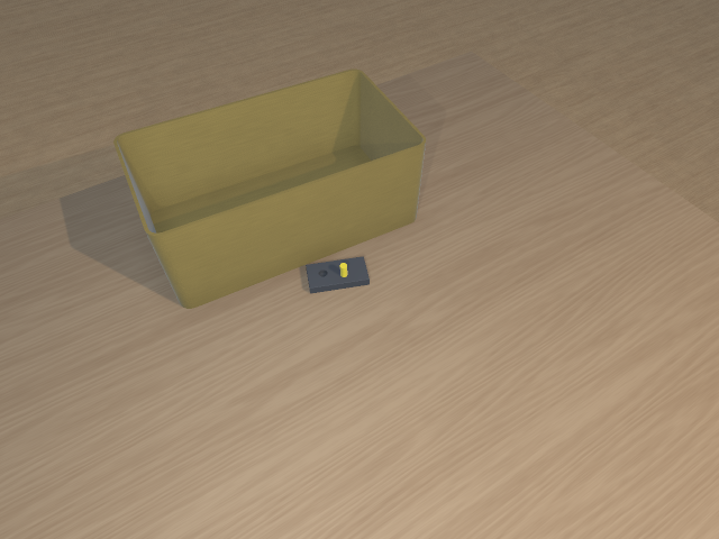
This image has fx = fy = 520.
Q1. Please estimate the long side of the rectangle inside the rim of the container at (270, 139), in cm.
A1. 39 cm

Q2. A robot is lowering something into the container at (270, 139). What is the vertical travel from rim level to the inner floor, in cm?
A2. 15 cm

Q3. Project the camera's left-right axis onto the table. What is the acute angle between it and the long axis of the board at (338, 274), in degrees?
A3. 11°

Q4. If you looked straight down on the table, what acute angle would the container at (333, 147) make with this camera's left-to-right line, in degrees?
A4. 27°

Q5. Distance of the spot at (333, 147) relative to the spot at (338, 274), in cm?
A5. 29 cm

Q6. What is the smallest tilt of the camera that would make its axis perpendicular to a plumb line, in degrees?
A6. 52°

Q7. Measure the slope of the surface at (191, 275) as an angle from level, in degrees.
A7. 90°

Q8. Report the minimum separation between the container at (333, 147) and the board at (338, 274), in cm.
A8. 1 cm

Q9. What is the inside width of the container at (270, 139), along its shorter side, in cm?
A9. 21 cm

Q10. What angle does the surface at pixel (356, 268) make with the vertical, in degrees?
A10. 90°

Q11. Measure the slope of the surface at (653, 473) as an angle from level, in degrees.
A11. 0°

